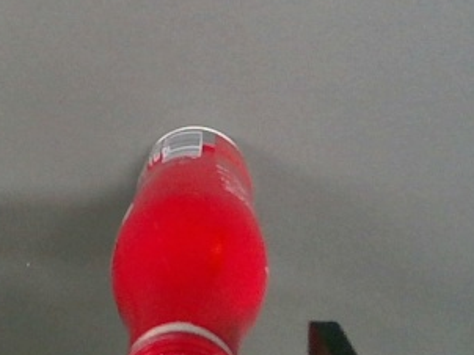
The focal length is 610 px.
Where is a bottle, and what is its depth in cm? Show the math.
Pixel: (189, 267)
Endpoints: (118, 306), (259, 306)
Size in the image = 259 - 118 = 141 px
True size ≈ 3.9 cm
Depth = focal length × true size / size in the image = 610 × 3.9 / 141 = 16.9 cm
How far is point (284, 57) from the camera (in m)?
0.29
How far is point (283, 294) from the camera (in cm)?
31.3
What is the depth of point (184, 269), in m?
0.16
